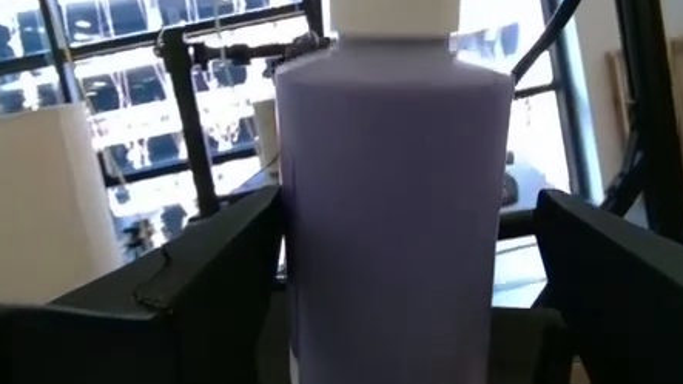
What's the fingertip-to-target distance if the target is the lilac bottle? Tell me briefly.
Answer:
Around 26 mm to the lilac bottle.
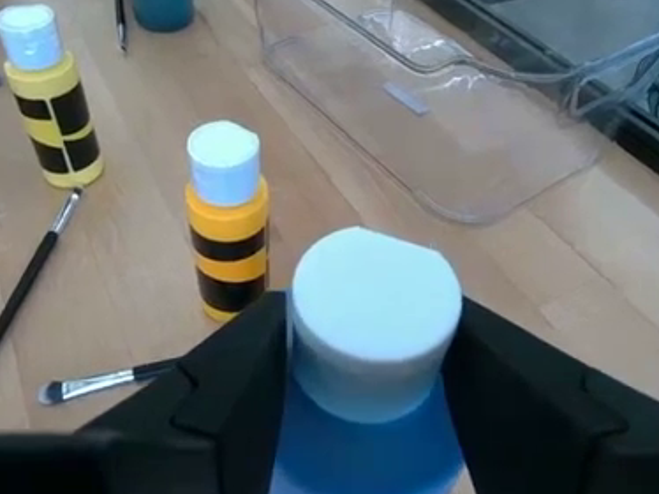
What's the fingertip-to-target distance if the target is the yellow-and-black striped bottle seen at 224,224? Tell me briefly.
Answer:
Around 124 mm to the yellow-and-black striped bottle seen at 224,224.
